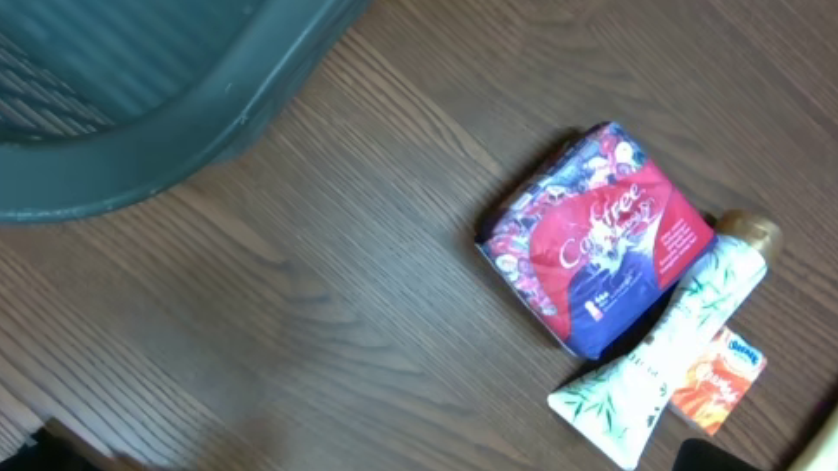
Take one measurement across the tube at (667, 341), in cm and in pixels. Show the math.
Real span ≈ 21.6 cm
Edge pixels: (587, 436), (770, 221)
Span in the image = √((770 − 587)² + (436 − 221)²) = 282 px
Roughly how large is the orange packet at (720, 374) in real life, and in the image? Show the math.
Real span ≈ 7.4 cm
Edge pixels: (687, 420), (745, 342)
Span in the image = √((745 − 687)² + (420 − 342)²) = 97 px
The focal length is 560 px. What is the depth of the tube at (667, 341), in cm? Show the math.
Distance = focal length × real span / span in the image = 560 × 21.6 / 282 = 42.9 cm
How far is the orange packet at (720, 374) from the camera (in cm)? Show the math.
Distance = focal length × real span / span in the image = 560 × 7.4 / 97 = 42.7 cm
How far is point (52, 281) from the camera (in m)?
0.395
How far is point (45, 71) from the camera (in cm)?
38.5
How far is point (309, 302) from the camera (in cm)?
41.7
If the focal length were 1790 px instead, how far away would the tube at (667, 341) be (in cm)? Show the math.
Distance = focal length × real span / span in the image = 1790 × 21.6 / 282 = 137.1 cm
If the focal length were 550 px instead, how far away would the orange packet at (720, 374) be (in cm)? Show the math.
Distance = focal length × real span / span in the image = 550 × 7.4 / 97 = 42.0 cm
